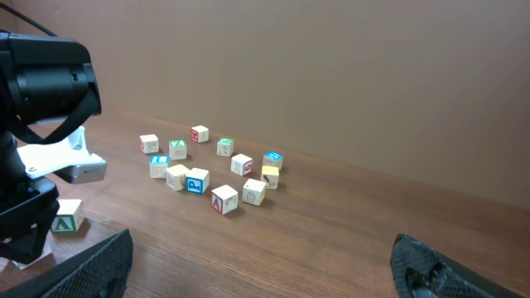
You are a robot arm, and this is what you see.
[request] If the wrist rolled 180 degrees so the camera is upside down, would the cream cube at (252, 197) show up to the left or right of the blue-edged cube at (159, 161)?
[reply] left
[request] Turning the image 90 degrees clockwise, in which half would the blue-edged cube at (159, 161) land, bottom or top?
[reply] top
